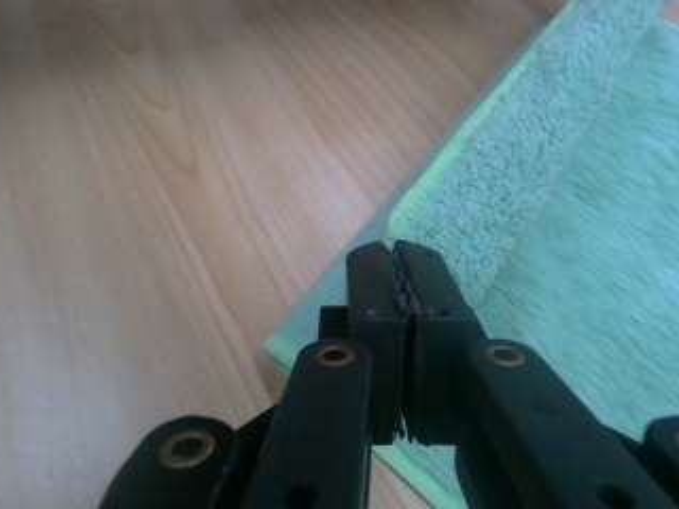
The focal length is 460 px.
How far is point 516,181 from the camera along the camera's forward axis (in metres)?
0.160

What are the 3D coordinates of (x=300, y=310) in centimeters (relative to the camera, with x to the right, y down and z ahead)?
(-1.3, 1.8, 15.2)

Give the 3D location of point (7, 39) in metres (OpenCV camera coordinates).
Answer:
(-0.159, -0.103, 0.223)

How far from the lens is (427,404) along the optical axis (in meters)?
0.076

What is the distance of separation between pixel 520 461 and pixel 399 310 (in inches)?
1.27

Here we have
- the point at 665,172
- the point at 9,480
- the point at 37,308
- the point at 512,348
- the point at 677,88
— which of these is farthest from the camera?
the point at 677,88

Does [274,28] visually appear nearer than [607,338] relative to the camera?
No

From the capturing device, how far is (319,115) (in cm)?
20.0

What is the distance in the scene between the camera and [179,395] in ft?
0.486

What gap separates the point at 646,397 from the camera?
0.146 metres

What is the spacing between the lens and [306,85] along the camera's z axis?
0.209 meters

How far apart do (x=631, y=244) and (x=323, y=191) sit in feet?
0.391

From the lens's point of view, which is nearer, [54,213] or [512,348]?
[512,348]

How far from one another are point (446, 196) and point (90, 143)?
0.493 feet

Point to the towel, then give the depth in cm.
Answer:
(667,223), 17.6 cm

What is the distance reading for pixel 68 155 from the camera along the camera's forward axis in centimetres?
19.1

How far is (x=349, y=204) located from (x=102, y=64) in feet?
0.451

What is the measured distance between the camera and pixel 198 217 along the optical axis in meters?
0.178
